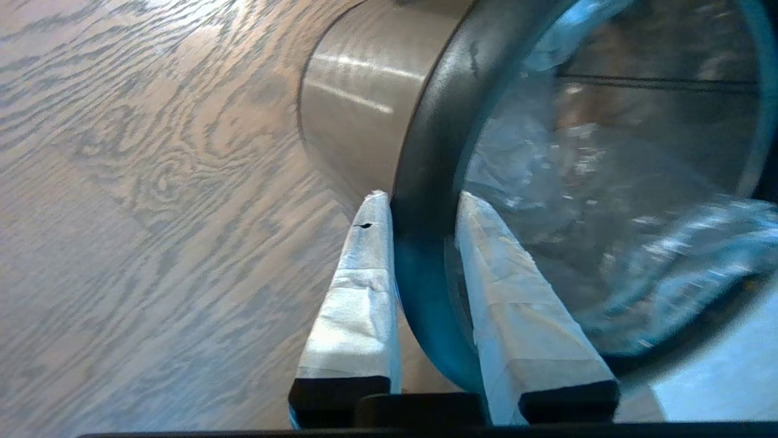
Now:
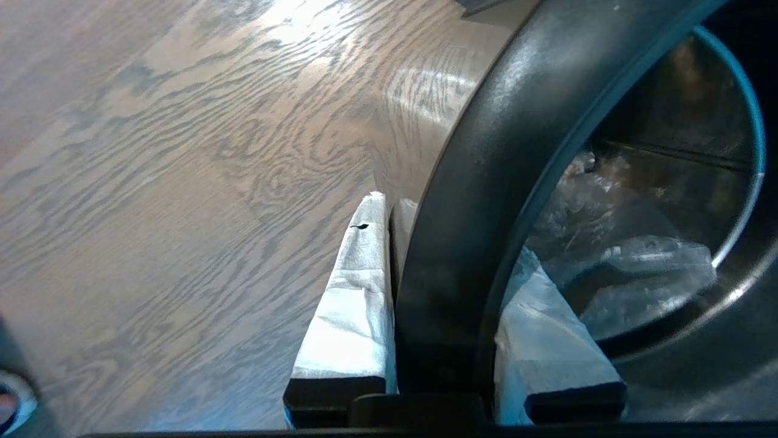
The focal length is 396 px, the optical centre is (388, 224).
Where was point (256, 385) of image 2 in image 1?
[170, 415]
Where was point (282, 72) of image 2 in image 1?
[155, 43]
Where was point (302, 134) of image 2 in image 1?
[191, 123]
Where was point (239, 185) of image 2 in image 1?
[115, 190]
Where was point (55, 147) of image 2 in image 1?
out of view
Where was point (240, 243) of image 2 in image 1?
[126, 259]
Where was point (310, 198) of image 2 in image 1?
[211, 199]
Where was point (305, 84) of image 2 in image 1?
[188, 60]
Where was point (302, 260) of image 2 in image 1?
[209, 271]
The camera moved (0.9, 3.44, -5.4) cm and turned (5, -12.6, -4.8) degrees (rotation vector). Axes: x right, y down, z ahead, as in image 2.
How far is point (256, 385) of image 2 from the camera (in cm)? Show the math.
In image 1: (170, 415)
Lens distortion: small
Without the rotation = (170, 415) rotated by (-5, 12.6, 4.8) degrees = (251, 424)
Parallax in y = 424 - 385 = 39 px
Pixels from centre = 424 - 224 = 200 px
Depth = (focal length · move down - pixels from centre · move ahead) / parallax = (396 · 3.44 - 200 · (-5.4)) / 39 = (1362.24 - (-1080)) / 39 = 2442.24 / 39 = 62.6 cm
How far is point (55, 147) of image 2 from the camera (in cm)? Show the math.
In image 1: out of view, so can't triangulate
Depth by eye ≈ 52.4 cm
